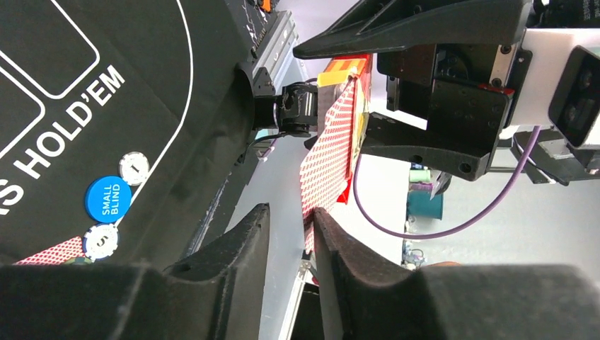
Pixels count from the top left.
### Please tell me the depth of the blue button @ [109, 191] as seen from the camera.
It's roughly 32.5 cm from the lens.

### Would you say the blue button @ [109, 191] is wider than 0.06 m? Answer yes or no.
No.

